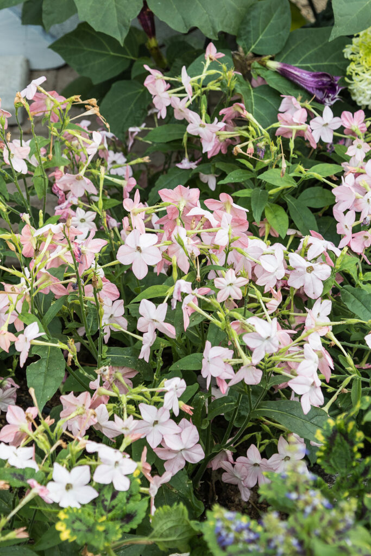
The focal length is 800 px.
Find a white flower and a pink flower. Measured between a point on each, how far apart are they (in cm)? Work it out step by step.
White flower: pixel (71, 486), depth ≈ 67.5 cm
Pink flower: pixel (181, 448), depth ≈ 76.2 cm
Offset across the image ≈ 9.3 cm
Depth offset = 76.2 − 67.5 = 8.7 cm
Total distance = √(offset across the image² + depth offset²) = √(9.3² + 8.7²) = 12.7 cm
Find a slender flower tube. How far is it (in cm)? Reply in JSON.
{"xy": [309, 81], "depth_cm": 115.5}
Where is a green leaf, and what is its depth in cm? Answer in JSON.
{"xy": [95, 52], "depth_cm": 134.7}
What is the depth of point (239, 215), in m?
0.84
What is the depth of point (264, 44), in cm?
120.7
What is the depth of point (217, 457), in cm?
88.5
